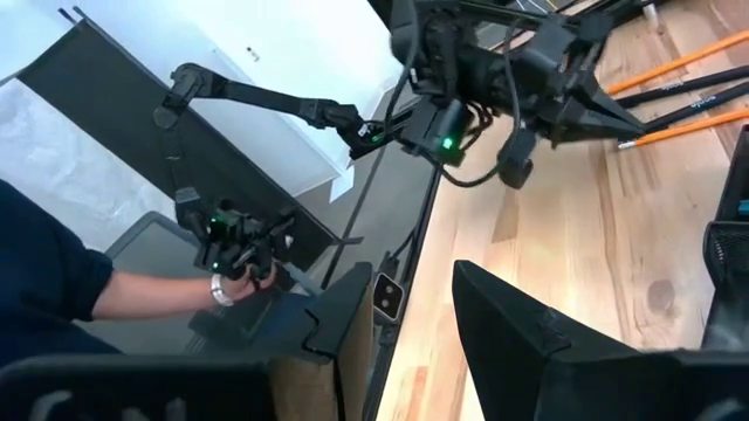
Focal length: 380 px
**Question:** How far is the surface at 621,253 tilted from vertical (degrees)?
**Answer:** 90

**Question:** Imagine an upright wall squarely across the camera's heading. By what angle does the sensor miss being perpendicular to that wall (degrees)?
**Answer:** 64

